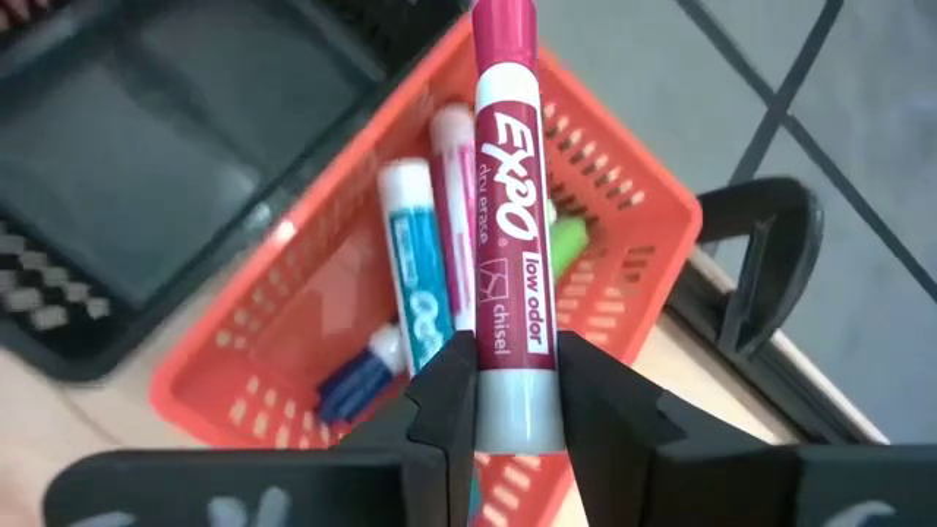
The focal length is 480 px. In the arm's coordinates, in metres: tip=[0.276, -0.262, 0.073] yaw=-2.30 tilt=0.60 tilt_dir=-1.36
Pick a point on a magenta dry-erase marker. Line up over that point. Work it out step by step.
Magenta dry-erase marker: at (502, 220)
Where the gripper would land: (515, 345)
Error right in the picture ≈ -0.006 m
Error up in the picture ≈ 0.027 m
Picture right, in the arm's axes = (cos(yaw), sin(yaw)) = (cos(-2.30), sin(-2.30)) = (-0.666, -0.746)
Picture up, in the arm's axes = (-sin(yaw), cos(yaw)) = (0.746, -0.666)
Move = error right × picture right + error up × picture up = -0.006 × (-0.666, -0.746) + 0.027 × (0.746, -0.666) = (0.024, -0.014) m
New position = tip + move = (0.276, -0.262) + (0.024, -0.014) = (0.300, -0.276) m
Distance to move = √(0.024² + (-0.014)²) = 0.028 m
Lined up before moving (within 0.02 m)? 0.028 ≥ 0.02, so no
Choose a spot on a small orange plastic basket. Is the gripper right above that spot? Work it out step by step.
Small orange plastic basket: at (643, 191)
Where the gripper would land: (515, 345)
Error right in the picture ≈ 0.077 m
Error up in the picture ≈ 0.055 m
Picture right, in the arm's axes = (cos(yaw), sin(yaw)) = (cos(-2.30), sin(-2.30)) = (-0.666, -0.746)
Picture up, in the arm's axes = (-sin(yaw), cos(yaw)) = (0.746, -0.666)
Move = error right × picture right + error up × picture up = 0.077 × (-0.666, -0.746) + 0.055 × (0.746, -0.666) = (-0.010, -0.094) m
New position = tip + move = (0.276, -0.262) + (-0.010, -0.094) = (0.266, -0.356) m
Distance to move = √((-0.010)² + (-0.094)²) = 0.095 m
Lined up (within 0.02 m)? 0.095 ≥ 0.02, so no
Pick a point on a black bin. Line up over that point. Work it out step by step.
Black bin: at (147, 132)
Where the gripper would land: (515, 345)
Error right in the picture ≈ -0.095 m
Error up in the picture ≈ 0.069 m
Picture right, in the arm's axes = (cos(yaw), sin(yaw)) = (cos(-2.30), sin(-2.30)) = (-0.666, -0.746)
Picture up, in the arm's axes = (-sin(yaw), cos(yaw)) = (0.746, -0.666)
Move = error right × picture right + error up × picture up = -0.095 × (-0.666, -0.746) + 0.069 × (0.746, -0.666) = (0.115, 0.025) m
New position = tip + move = (0.276, -0.262) + (0.115, 0.025) = (0.391, -0.237) m
Distance to move = √(0.115² + 0.025²) = 0.118 m
Lined up before moving (within 0.02 m)? 0.118 ≥ 0.02, so no
